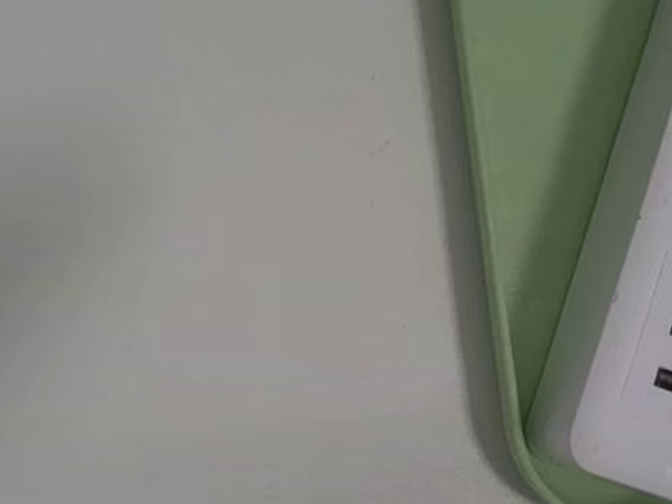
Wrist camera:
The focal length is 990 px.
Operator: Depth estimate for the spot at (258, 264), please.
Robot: 0.278 m
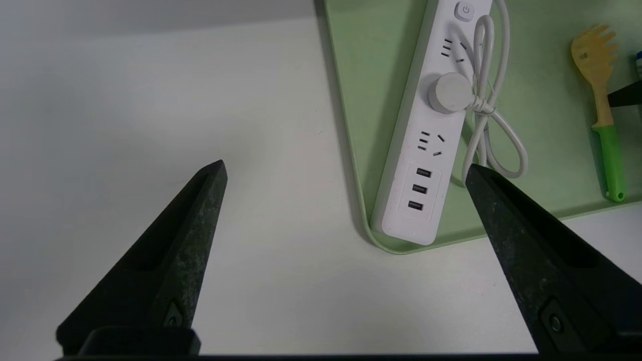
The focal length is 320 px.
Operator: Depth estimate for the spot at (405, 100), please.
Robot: 0.285 m
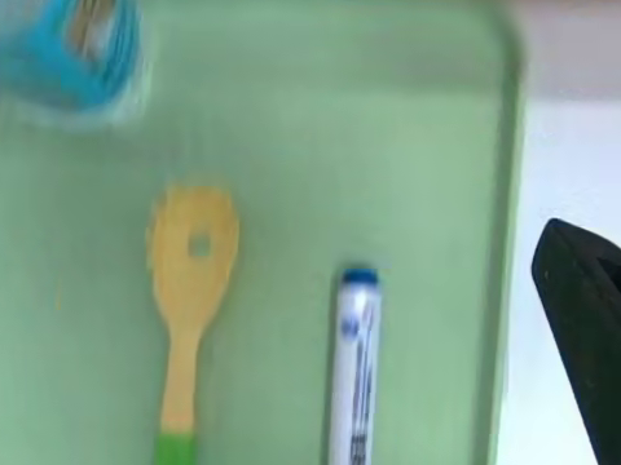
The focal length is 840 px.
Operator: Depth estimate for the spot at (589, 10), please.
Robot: 0.352 m
